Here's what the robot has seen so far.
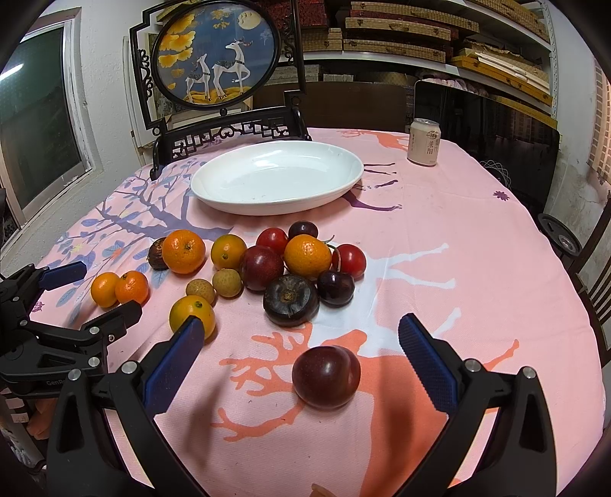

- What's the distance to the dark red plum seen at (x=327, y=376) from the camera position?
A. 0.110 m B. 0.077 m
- A.
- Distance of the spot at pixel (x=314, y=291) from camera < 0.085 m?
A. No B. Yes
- A.
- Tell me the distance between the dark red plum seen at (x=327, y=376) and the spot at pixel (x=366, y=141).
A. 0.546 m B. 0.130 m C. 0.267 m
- A.
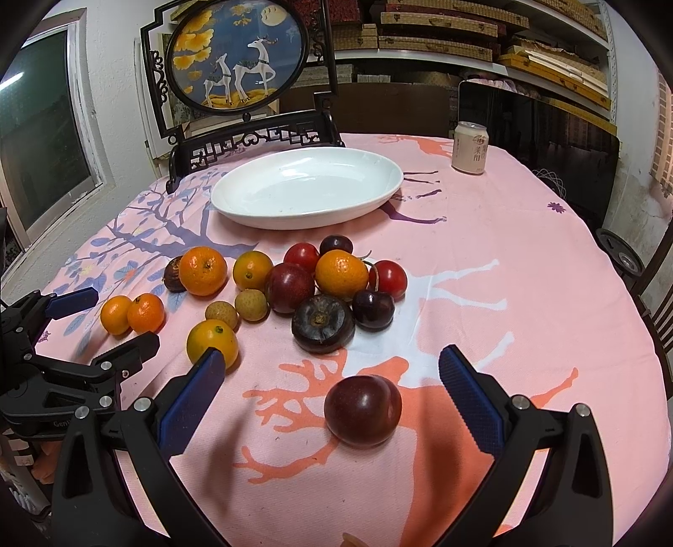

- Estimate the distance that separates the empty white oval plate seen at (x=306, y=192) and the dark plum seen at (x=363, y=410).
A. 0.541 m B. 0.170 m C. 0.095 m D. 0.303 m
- D.
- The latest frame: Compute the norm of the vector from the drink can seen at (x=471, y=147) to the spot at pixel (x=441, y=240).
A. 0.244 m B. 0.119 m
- A.
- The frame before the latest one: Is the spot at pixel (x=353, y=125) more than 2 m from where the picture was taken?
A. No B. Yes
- A.
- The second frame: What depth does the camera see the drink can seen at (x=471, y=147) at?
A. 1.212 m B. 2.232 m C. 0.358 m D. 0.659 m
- C.
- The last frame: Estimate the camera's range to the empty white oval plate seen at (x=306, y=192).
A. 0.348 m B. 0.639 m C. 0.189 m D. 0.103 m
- A.
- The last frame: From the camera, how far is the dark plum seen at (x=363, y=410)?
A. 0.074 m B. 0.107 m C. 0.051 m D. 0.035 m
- B.
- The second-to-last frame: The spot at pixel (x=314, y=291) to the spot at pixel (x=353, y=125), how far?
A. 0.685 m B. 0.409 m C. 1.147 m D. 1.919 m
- C.
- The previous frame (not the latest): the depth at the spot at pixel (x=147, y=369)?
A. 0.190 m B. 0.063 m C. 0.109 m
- B.
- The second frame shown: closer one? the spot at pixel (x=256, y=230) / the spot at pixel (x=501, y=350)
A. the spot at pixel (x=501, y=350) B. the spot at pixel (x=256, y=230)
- A.
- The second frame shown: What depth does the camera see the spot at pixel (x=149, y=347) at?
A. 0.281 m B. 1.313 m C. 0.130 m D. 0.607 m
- C.
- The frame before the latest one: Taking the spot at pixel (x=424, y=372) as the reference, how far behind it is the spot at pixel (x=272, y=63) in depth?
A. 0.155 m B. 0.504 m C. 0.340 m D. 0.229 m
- C.
